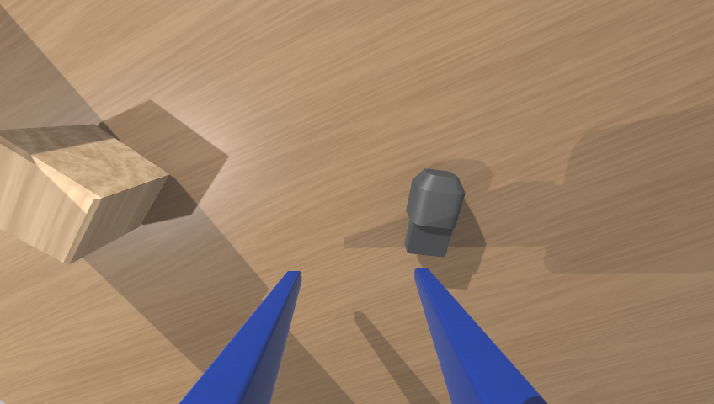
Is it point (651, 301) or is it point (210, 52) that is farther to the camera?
point (651, 301)

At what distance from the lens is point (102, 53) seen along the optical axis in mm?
106

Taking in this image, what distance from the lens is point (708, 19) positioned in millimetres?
99

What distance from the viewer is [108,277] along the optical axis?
0.146 metres

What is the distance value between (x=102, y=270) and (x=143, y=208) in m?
0.059

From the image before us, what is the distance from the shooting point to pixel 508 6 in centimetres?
9.8

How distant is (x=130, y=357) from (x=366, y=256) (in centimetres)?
17.6

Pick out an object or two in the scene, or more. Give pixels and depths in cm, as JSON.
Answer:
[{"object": "block", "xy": [72, 188], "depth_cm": 8.8}, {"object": "plug", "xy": [433, 211], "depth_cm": 10.7}]

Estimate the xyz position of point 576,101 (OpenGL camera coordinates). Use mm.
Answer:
(96, 44, -110)

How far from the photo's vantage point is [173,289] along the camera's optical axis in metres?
0.148

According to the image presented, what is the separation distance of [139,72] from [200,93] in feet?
0.086

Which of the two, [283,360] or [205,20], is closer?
[205,20]

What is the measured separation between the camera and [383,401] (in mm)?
181

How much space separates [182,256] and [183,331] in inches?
2.23

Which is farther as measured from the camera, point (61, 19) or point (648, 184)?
point (648, 184)

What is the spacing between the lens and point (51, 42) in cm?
10.5

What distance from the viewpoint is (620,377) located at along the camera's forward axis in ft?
0.557

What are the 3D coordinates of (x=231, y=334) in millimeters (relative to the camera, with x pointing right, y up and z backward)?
(-80, -84, -160)
